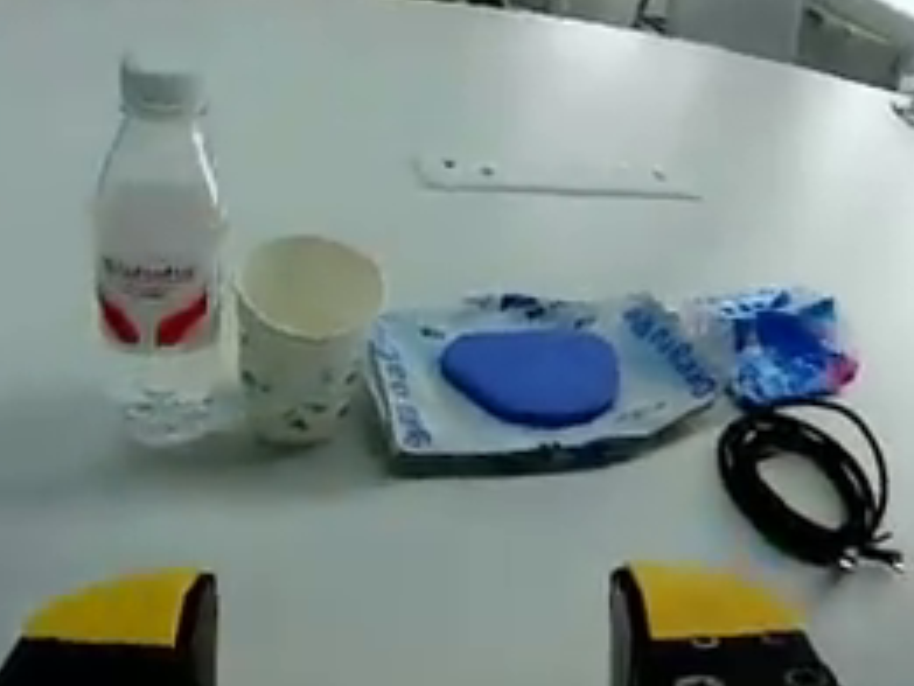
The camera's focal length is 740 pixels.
[request] How much does the paper cup at (309, 292) measure along its longest side, in inches? Leave out the unit.
[reply] 3.8
[request] What's the distance to the blue disc at (537, 379) from the camera position, in inches? Leave out the unit.
[reply] 15.6
[request] What is the distance between the camera and the paper cup at (309, 292), in inches? Leave out the unit.
[reply] 13.7
[request] How wide is the paper cup at (309, 292) where the fingers would close on it, in inches? Leave out the unit.
[reply] 2.1
[request] Judging from the image, how far is the paper cup at (309, 292) from the blue disc at (537, 379), in inches? Leave out the unit.
[reply] 5.4
